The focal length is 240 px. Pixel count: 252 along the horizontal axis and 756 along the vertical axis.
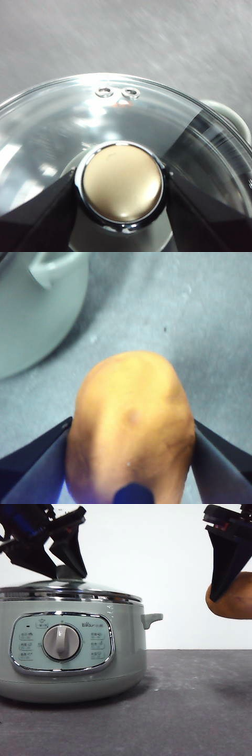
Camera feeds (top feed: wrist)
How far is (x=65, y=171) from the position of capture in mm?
162

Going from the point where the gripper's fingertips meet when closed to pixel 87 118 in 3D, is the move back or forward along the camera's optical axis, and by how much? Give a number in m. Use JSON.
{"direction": "forward", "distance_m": 0.052}

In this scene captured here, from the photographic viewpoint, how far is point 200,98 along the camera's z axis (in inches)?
16.44

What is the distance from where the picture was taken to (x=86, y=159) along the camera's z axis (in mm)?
112

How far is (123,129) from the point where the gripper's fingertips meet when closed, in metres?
0.059

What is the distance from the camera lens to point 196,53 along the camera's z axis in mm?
481

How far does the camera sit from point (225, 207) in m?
0.087

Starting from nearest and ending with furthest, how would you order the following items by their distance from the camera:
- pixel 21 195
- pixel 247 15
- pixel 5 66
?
1. pixel 21 195
2. pixel 5 66
3. pixel 247 15

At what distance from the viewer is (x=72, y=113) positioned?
184mm

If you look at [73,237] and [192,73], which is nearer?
[73,237]

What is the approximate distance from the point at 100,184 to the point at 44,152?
0.295 feet

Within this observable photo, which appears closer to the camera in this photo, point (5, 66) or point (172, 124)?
point (172, 124)

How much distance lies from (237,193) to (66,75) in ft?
1.110

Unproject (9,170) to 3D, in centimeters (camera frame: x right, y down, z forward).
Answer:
(-8.2, 3.2, 16.6)

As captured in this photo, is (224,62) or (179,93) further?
(224,62)

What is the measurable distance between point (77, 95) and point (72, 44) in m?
0.310

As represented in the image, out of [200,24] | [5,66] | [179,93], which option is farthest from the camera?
[200,24]

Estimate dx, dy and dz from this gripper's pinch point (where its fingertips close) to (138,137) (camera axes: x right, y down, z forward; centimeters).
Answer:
(1.3, -1.8, 5.3)

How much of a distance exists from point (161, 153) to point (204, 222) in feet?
0.358

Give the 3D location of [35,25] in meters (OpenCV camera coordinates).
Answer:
(-0.182, -0.203, 0.479)

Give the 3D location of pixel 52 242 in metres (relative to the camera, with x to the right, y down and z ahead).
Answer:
(-0.027, 0.043, 0.088)

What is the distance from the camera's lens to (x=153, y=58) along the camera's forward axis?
0.462 m

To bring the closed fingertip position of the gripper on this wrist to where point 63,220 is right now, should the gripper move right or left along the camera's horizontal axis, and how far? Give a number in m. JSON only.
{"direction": "left", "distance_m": 0.023}

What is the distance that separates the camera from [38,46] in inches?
17.63

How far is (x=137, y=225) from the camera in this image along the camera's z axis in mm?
96

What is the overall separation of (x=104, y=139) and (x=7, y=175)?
72 mm

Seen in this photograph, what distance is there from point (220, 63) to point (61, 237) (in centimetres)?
46.0
